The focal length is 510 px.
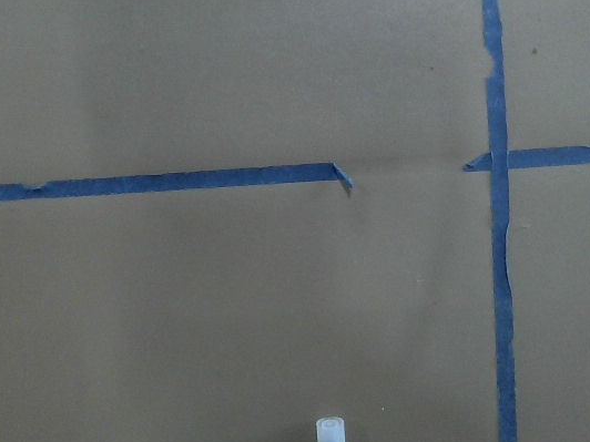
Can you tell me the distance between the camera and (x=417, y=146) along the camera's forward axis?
28.1 centimetres

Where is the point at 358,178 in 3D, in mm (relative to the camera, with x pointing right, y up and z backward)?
(36, 24, -286)

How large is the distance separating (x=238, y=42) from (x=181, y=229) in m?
0.111

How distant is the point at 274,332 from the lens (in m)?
0.298

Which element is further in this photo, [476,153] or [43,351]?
[43,351]

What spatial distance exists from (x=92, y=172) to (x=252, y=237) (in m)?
0.100

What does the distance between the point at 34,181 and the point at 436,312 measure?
24.4cm

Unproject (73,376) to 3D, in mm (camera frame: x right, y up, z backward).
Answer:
(-132, -93, -313)

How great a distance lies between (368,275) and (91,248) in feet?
0.532

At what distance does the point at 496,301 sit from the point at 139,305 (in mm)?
205

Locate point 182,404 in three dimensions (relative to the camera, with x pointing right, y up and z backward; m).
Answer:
(-0.066, -0.108, -0.307)

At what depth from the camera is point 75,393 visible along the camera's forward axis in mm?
313

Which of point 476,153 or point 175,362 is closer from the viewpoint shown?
point 476,153

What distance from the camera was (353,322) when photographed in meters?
0.293

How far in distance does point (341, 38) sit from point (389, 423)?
0.722 ft

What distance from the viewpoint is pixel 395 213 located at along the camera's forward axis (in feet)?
0.937

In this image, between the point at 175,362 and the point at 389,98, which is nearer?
the point at 389,98

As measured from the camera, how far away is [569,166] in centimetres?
27.4

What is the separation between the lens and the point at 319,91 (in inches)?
11.17

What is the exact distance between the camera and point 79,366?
31.2 centimetres

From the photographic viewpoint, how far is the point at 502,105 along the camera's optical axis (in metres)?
0.275
